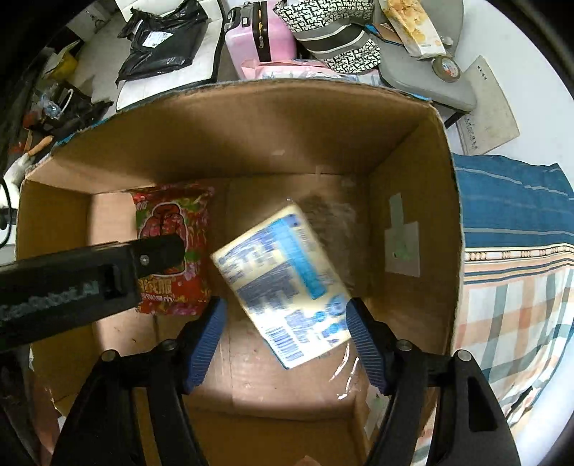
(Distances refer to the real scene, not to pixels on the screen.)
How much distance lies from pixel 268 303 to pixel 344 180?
0.110 meters

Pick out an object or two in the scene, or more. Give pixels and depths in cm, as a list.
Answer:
- pale pack (283, 280): 12.2 cm
- red packet (196, 251): 15.5 cm
- box (250, 118): 9.5 cm

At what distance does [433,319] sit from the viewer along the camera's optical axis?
79 millimetres

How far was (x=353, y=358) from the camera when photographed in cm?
16.3

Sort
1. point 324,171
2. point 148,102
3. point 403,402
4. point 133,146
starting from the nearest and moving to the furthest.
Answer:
1. point 403,402
2. point 148,102
3. point 133,146
4. point 324,171

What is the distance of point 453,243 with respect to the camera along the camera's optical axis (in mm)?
68

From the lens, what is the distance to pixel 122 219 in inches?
6.98

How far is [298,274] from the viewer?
0.121 meters

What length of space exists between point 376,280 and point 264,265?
8.4 centimetres

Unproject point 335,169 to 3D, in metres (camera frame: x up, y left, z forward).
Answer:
(0.055, -0.037, 0.156)

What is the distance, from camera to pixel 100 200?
18.0 cm

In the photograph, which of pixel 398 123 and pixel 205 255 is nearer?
pixel 398 123

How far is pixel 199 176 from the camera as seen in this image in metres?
0.168

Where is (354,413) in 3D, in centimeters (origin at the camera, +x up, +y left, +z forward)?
(-15.9, -6.4, 15.3)

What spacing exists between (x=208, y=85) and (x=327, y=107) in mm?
53

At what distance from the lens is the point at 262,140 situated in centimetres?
11.6

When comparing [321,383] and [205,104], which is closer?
[205,104]

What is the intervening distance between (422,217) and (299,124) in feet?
0.250
